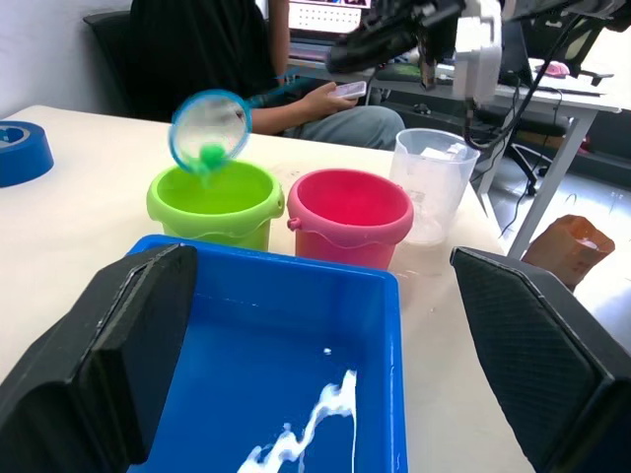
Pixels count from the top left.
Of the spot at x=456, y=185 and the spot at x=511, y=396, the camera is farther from the spot at x=456, y=185.
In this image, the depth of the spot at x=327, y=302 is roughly 28.8 cm.
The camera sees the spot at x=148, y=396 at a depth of 6.8 cm.
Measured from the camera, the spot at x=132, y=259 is 7.7 cm away.
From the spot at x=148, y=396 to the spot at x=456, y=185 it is 38.3 cm.
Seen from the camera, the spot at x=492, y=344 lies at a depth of 8.0 cm.
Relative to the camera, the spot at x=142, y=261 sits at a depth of 7.6 cm.
